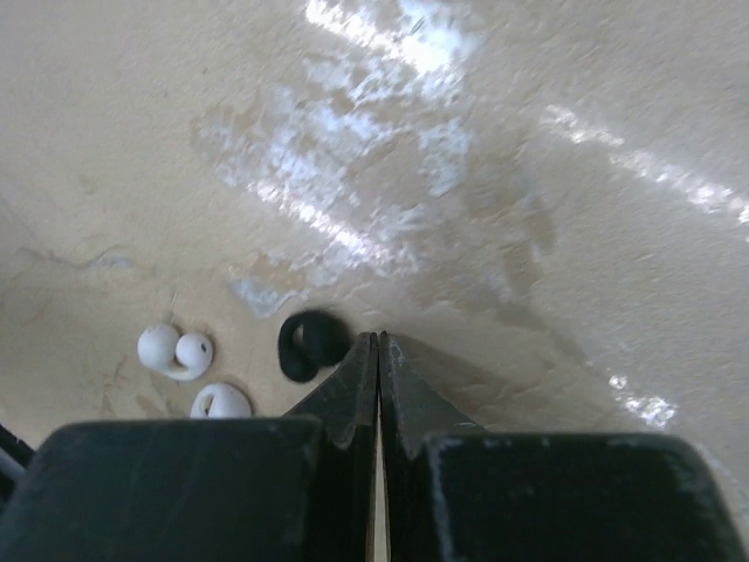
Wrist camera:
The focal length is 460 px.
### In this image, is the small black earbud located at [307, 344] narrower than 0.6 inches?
nope

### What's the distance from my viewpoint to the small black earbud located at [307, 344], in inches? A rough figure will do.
6 inches

